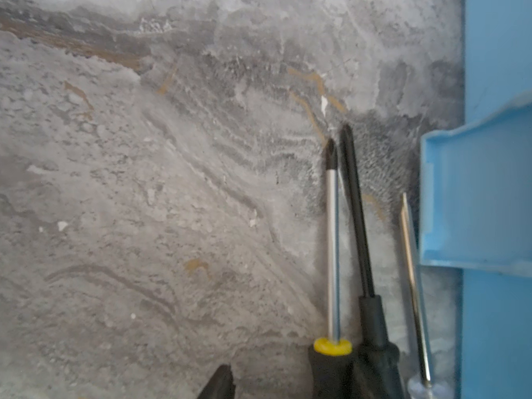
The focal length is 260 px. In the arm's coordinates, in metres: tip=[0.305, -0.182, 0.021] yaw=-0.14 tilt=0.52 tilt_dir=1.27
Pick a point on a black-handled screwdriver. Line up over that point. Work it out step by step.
Black-handled screwdriver: at (332, 251)
Going straight down, the gripper lands at: (285, 365)
Offset right in the image ≈ 0.019 m
Offset up in the image ≈ 0.043 m
Image right, in the arm's axes = (cos(yaw), sin(yaw)) = (cos(-0.14), sin(-0.14)) = (0.990, -0.140)
Image up, in the arm's axes = (-sin(yaw), cos(yaw)) = (0.140, 0.990)
Move = offset right × image right + offset up × image up = 0.019 × (0.990, -0.140) + 0.043 × (0.140, 0.990) = (0.025, 0.040) m
Target = tip + move = (0.305, -0.182) + (0.025, 0.040) = (0.330, -0.142) m
Length of the move = √(0.025² + 0.040²) = 0.047 m
Lined up already (within 0.02 m)? 0.047 ≥ 0.02, so no
